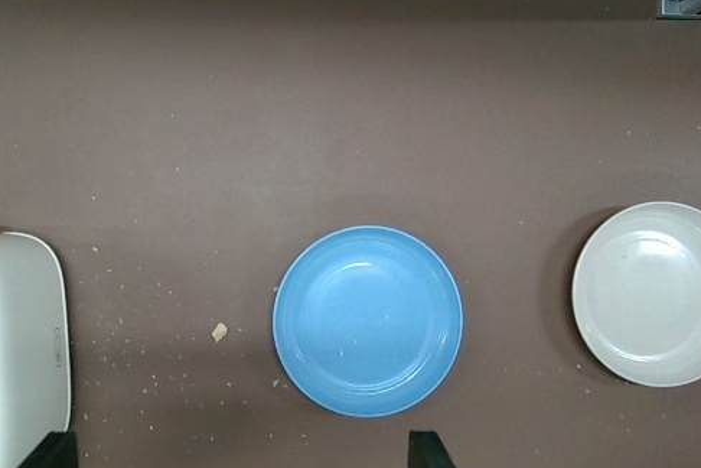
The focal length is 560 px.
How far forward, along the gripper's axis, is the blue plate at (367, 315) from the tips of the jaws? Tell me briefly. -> 42.7 centimetres forward.
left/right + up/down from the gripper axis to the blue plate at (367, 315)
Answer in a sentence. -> Move 10.2 centimetres right and 6.5 centimetres down.
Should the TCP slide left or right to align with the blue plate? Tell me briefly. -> Right, as far as I can tell.
